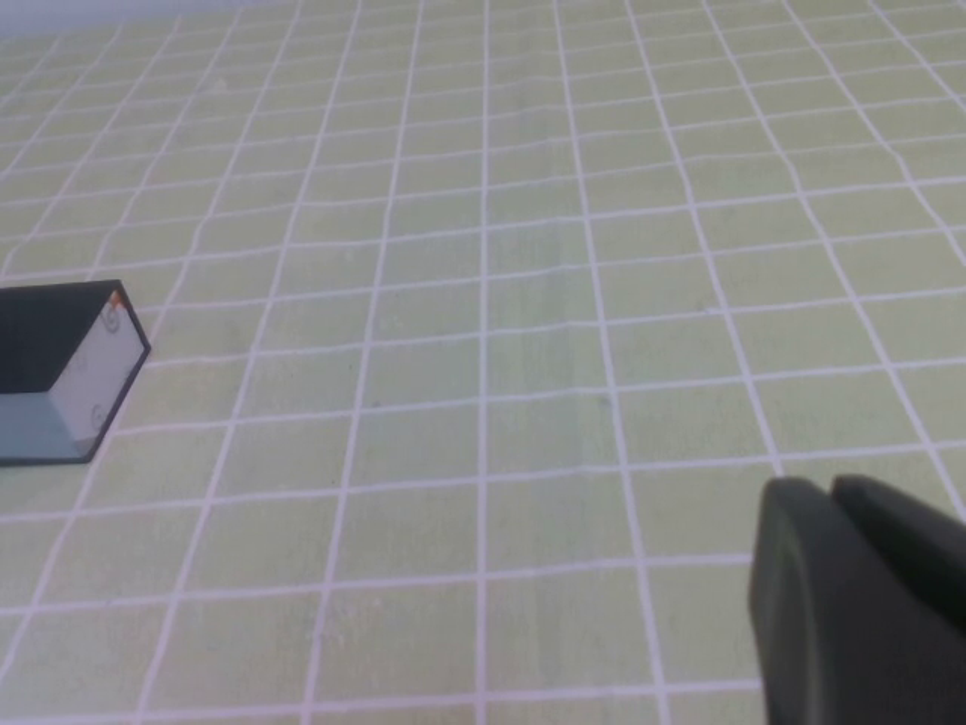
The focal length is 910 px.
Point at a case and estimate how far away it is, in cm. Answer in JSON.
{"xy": [70, 370], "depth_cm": 34.7}
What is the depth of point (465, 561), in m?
0.30
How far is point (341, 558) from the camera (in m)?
0.31
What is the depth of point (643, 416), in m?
0.34
